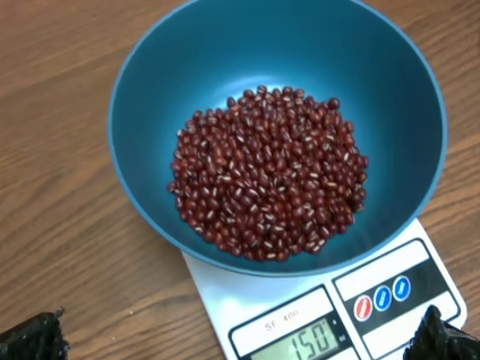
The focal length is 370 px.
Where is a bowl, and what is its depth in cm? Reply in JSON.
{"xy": [229, 45], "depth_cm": 23.6}
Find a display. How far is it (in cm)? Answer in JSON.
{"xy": [305, 345], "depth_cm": 22.5}
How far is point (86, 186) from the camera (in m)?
0.28
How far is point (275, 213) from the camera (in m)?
0.21
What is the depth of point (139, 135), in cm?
20.6
